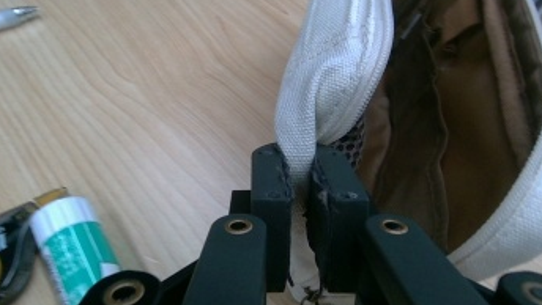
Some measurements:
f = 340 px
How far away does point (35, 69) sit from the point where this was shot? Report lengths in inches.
Approx. 8.6in.
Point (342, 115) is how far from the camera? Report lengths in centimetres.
Approx. 9.9cm.
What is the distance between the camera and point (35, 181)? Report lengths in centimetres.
Approx. 17.4cm.
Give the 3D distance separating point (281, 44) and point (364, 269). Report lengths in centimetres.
Approx. 22.8cm.
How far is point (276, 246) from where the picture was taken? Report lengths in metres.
Approx. 0.077m.
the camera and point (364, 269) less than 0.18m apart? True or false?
True.
